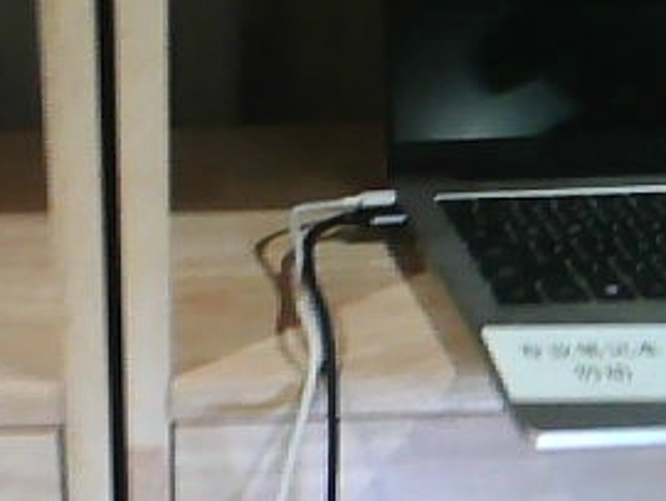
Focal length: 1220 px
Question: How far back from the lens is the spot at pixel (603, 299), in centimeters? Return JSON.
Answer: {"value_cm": 53}

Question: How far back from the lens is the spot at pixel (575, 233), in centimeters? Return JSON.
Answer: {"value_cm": 59}

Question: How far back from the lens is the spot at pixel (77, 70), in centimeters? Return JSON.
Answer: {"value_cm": 41}

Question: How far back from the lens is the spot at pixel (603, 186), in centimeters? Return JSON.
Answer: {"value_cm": 64}

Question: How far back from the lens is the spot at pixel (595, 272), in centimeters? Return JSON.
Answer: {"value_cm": 55}

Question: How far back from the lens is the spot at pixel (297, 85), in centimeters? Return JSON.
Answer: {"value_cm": 82}

